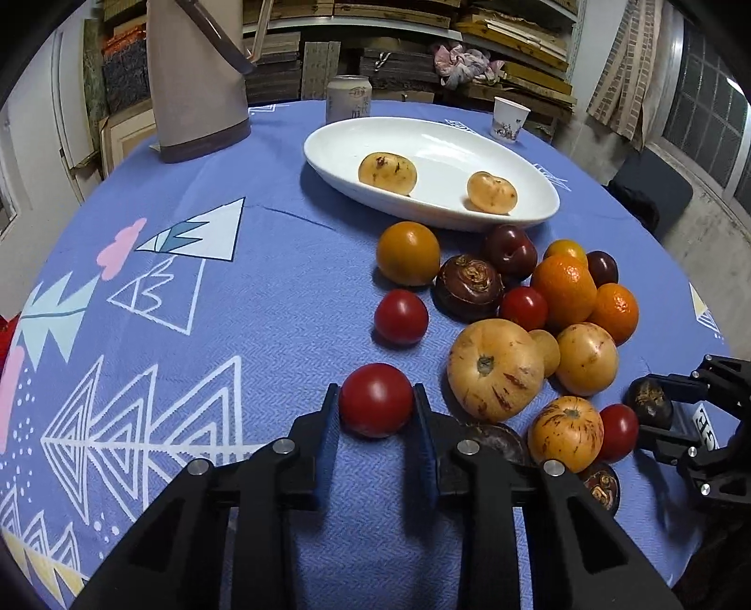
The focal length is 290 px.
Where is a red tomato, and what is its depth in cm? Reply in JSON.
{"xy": [376, 392], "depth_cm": 10.7}
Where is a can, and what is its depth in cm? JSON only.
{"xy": [348, 94], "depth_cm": 30.1}
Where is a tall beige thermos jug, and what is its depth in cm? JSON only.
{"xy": [196, 124], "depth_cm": 27.5}
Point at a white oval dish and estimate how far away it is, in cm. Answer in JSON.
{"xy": [444, 153], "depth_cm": 31.6}
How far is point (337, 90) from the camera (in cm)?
29.8
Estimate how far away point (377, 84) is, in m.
1.014
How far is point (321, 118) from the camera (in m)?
0.398
